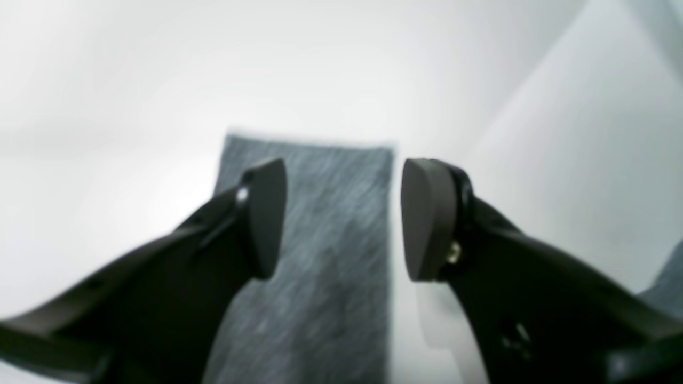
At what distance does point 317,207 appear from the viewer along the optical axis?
17.2 centimetres

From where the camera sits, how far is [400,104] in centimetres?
18.8

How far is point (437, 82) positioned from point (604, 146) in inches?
4.58

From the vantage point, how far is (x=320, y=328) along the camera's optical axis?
0.16m

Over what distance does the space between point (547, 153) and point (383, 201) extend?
11.1 centimetres

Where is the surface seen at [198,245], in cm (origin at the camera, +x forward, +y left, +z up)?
(7.0, 3.6, -1.2)

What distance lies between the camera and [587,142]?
187 millimetres

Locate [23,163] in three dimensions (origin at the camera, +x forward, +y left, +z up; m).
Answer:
(0.168, 0.192, 0.019)

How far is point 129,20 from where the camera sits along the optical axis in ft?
0.64

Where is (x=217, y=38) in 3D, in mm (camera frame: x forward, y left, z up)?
(194, 87, 106)

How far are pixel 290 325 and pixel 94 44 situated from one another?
0.22 m

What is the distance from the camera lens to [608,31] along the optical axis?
0.21m

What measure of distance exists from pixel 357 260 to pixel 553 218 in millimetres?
122

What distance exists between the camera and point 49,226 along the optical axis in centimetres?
16.0

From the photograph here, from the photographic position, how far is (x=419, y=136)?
183 millimetres

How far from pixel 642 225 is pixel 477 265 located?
0.17 meters

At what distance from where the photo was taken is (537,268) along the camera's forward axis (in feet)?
0.20

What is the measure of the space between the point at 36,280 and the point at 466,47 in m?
0.29
